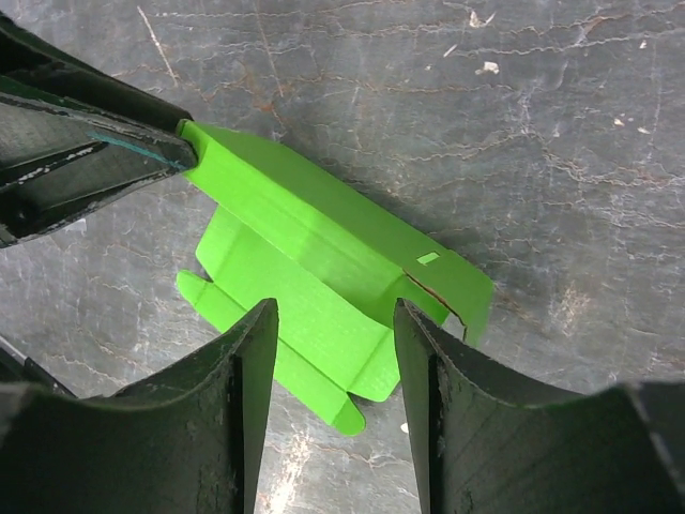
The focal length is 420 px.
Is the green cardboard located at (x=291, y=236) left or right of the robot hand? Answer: Left.
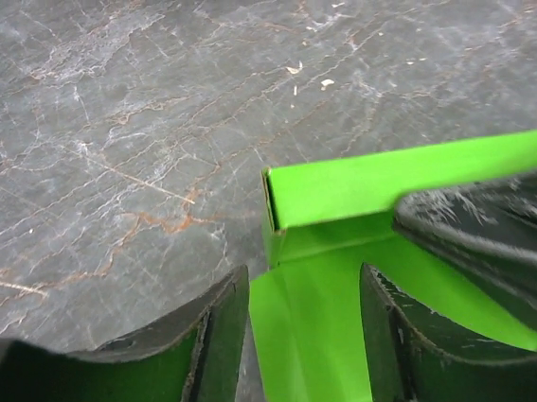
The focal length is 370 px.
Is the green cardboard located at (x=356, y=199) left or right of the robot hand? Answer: Right.
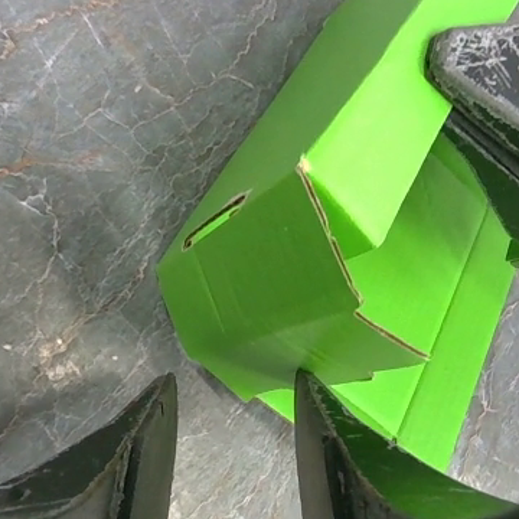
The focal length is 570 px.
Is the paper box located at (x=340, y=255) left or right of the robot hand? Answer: Right.
